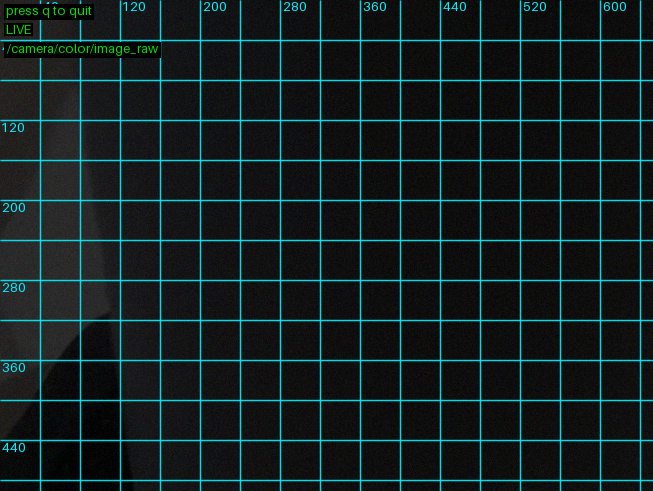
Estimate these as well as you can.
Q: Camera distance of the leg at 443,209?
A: It's about 4.5 cm away.
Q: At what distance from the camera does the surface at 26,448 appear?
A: I'd say 6.3 cm.
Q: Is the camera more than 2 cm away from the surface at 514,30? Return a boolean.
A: true
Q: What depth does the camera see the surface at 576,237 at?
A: Maybe 4.6 cm.
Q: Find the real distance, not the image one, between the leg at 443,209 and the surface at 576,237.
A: It's about 0.7 cm.
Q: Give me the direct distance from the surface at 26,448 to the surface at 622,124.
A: Roughly 4.7 cm in a straight line.
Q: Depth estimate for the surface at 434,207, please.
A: That's 4.5 cm.
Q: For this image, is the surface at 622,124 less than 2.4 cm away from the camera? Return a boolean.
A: false
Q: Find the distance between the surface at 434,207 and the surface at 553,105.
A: It comes to 0.8 cm.
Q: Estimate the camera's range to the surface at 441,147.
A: Maybe 4.3 cm.
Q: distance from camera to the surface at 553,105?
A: 4.2 cm, roughly.
